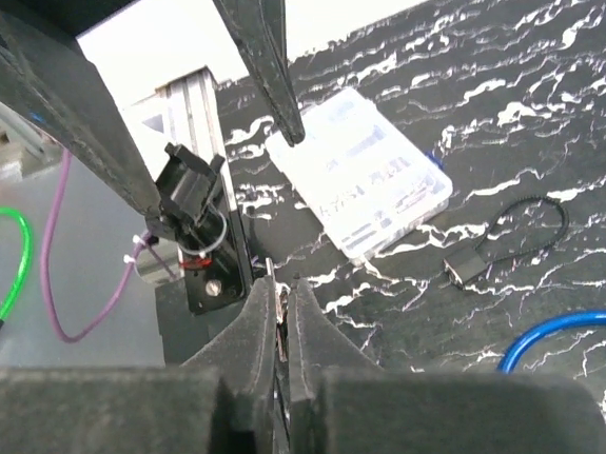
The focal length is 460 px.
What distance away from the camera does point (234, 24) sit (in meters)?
0.12

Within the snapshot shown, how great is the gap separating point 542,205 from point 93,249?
55.9 centimetres

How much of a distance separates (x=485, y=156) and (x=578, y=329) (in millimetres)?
212

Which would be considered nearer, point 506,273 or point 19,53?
point 19,53

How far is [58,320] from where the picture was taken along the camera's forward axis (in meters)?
0.57

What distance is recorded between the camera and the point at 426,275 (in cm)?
48.0

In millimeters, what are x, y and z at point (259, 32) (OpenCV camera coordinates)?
(-12, -55, 128)

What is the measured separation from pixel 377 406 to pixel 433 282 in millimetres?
462

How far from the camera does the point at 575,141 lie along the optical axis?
1.679ft

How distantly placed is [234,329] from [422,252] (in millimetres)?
422

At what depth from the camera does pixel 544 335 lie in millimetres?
417

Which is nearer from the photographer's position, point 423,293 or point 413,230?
point 423,293

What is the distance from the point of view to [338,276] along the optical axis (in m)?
0.51

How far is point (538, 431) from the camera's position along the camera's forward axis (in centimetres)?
3.1

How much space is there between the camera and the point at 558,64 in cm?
57.0

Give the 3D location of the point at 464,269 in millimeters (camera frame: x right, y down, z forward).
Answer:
(158, 42, 454)

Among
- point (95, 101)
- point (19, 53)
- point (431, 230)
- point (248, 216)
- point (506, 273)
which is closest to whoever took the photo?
point (19, 53)

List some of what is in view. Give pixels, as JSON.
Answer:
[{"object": "thin metal key", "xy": [277, 284]}, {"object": "cord", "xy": [469, 267]}]
